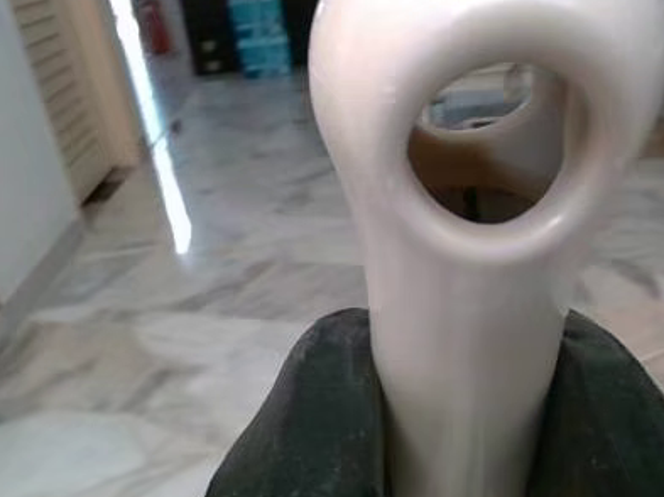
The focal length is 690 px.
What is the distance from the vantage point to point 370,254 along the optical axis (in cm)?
6.8

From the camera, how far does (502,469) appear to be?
79 millimetres

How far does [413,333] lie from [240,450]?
0.073 ft

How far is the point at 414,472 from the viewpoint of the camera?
0.261 feet

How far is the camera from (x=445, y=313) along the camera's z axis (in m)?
0.065

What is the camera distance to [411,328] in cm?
6.9

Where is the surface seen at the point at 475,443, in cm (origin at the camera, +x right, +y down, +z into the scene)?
(1.6, 2.2, 7.5)

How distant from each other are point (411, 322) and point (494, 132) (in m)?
0.021

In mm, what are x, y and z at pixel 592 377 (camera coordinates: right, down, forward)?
(29, 14, 74)

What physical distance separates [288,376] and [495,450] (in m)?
0.026

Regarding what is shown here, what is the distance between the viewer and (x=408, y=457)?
78 mm

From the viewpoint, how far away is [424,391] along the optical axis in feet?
0.236

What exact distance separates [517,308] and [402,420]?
2.0 centimetres

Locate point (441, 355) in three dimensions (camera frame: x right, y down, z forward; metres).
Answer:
(0.011, 0.011, 0.068)

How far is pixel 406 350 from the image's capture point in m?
0.070

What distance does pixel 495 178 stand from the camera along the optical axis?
68mm
